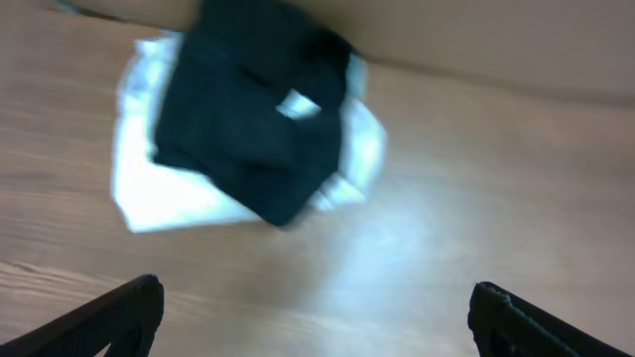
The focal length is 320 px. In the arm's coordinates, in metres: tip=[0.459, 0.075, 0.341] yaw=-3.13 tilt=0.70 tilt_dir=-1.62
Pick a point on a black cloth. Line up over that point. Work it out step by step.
Black cloth: pixel (256, 53)
Spot straight below the gripper: (304, 265)
Error right in the picture ~ -0.054 m
Error up in the picture ~ 0.210 m
Picture right, in the arm's axes = (cos(yaw), sin(yaw)) = (cos(-3.13), sin(-3.13)) = (-1.000, -0.012)
Picture up, in the arm's axes = (-sin(yaw), cos(yaw)) = (0.012, -1.000)
Move = error right * picture right + error up * picture up = -0.054 * (-1.000, -0.012) + 0.210 * (0.012, -1.000) = (0.057, -0.209) m
New position = tip + move = (0.459, 0.075) + (0.057, -0.209) = (0.516, -0.134) m
Distance to move = sqrt(0.057**2 + (-0.209)**2) = 0.217 m
Lined up already (within 0.02 m)? 0.217 >= 0.02, so no
